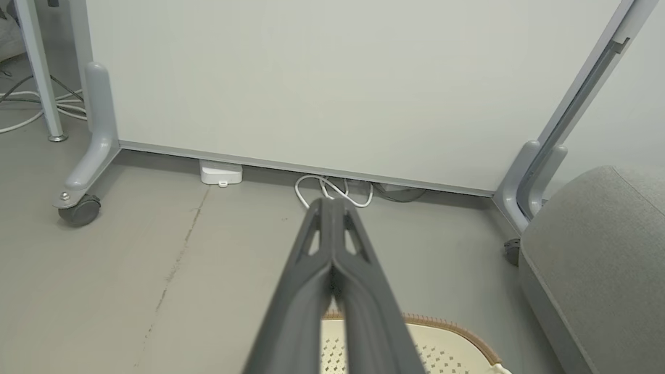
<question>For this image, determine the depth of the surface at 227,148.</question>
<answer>790 millimeters.</answer>
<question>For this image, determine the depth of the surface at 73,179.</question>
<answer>645 millimeters.</answer>
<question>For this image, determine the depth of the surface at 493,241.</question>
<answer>875 millimeters.</answer>
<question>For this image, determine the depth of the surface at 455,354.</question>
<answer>471 millimeters.</answer>
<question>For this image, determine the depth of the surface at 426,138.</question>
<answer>806 millimeters.</answer>
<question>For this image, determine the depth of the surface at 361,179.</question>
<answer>866 millimeters.</answer>
